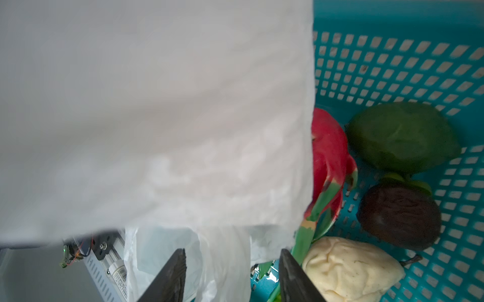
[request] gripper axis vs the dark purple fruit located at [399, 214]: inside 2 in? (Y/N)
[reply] N.
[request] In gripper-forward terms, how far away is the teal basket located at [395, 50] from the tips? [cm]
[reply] About 10.6 cm.
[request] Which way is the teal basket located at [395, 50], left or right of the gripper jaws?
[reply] Right.
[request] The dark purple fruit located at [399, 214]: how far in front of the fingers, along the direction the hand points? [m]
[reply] About 0.052 m.
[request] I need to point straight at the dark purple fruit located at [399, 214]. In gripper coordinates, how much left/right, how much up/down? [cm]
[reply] Right by 14.9 cm and down by 2.1 cm.
